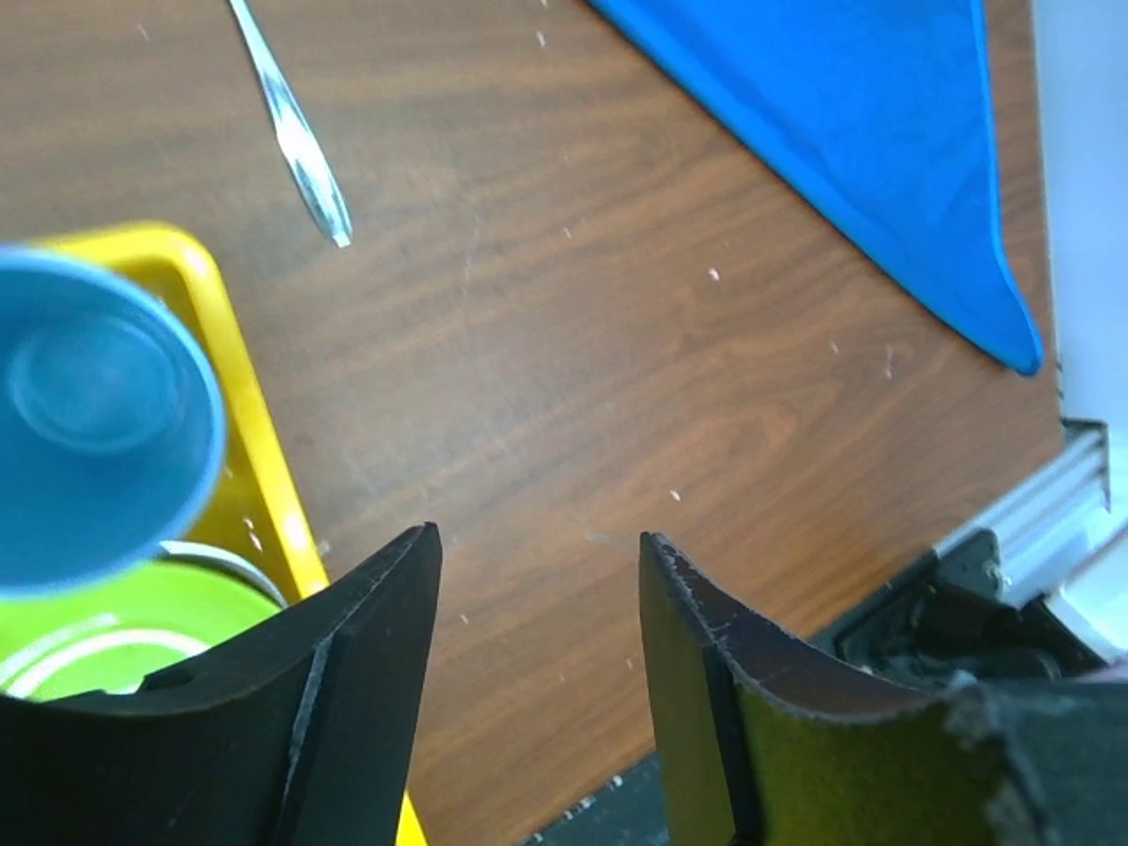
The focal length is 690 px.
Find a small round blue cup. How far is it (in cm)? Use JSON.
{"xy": [111, 400], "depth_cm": 28.3}
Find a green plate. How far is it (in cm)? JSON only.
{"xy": [96, 638], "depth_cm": 24.2}
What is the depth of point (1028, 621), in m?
0.465
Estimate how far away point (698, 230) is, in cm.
41.8
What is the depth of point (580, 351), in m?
0.391
